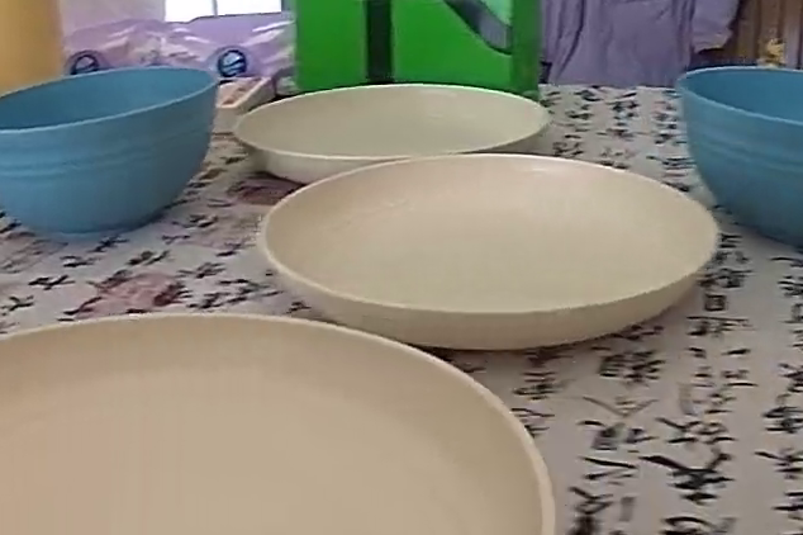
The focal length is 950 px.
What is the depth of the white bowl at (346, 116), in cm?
61.2
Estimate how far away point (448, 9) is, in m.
0.64
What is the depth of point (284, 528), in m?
0.20
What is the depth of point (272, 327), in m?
0.22
